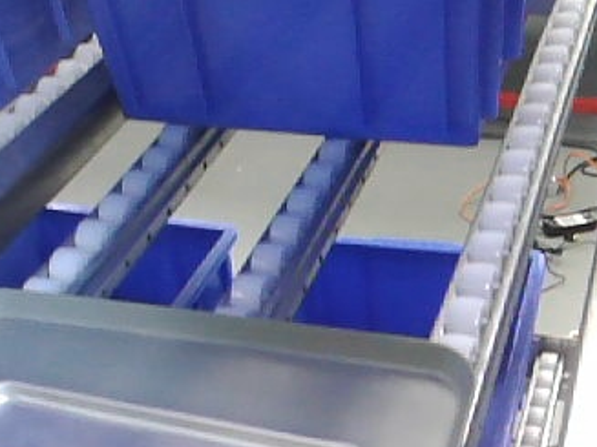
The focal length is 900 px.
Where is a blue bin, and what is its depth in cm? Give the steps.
Pixel: (347, 37)
Edges: (103, 41), (501, 41)
Span in pixels = 501 - 103 = 398 px
Real span ≈ 31.6 cm
Distance = focal length * real span / span in pixels = 900 * 31.6 / 398 = 71.5 cm
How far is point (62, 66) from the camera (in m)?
0.833
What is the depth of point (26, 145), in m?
0.721
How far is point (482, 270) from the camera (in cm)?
59.6
